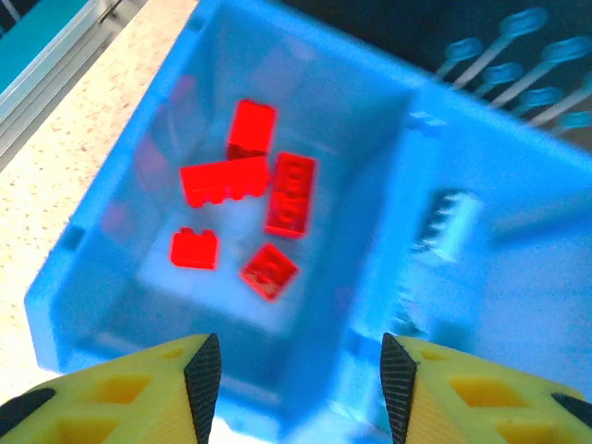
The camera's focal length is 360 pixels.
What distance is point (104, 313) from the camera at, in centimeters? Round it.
Looks like 22 centimeters.

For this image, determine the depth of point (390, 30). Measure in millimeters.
That's 295 millimeters.

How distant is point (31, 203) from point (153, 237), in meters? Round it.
~0.09 meters

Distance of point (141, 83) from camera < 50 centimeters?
yes

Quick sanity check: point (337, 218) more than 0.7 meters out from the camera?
no

